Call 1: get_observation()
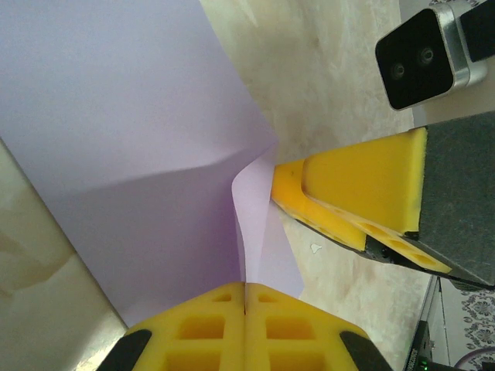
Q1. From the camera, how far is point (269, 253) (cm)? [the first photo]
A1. Around 16.3 cm.

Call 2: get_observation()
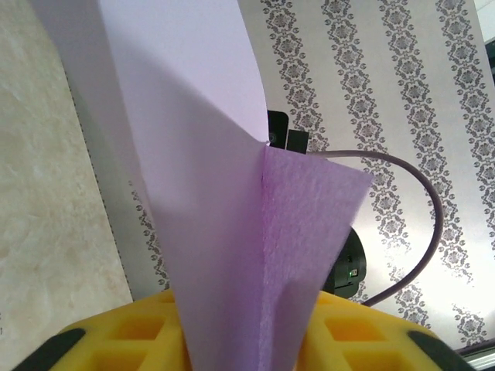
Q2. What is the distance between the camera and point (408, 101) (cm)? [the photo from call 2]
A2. Around 71.4 cm.

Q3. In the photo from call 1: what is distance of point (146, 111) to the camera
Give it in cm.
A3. Around 11.0 cm.

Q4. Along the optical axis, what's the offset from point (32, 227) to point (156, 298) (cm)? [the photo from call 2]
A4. Around -29.7 cm.

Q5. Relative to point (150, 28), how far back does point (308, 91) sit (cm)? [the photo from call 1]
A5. Around 10.0 cm.

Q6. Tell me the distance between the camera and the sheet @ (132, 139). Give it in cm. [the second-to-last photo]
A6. Around 10.5 cm.

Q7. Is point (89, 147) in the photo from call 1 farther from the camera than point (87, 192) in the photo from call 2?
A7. No.

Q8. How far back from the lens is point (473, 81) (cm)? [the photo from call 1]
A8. Around 13.6 cm.

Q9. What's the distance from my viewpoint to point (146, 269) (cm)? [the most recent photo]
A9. Around 69.1 cm.

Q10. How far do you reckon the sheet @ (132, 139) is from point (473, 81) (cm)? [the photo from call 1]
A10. Around 15.0 cm.

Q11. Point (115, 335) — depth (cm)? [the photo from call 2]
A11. Around 6.5 cm.

